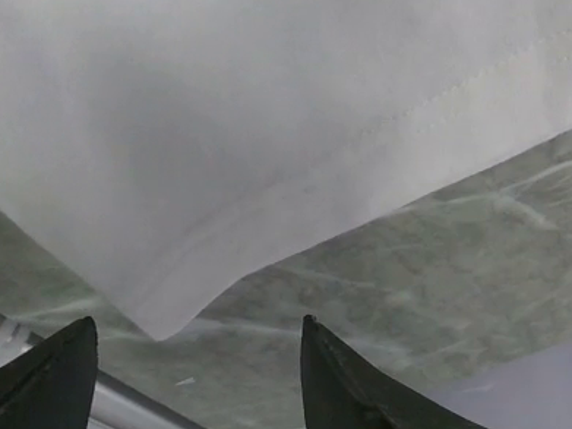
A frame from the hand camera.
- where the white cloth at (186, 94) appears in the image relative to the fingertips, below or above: above
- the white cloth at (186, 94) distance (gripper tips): 6.2 centimetres
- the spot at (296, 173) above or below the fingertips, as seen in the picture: above
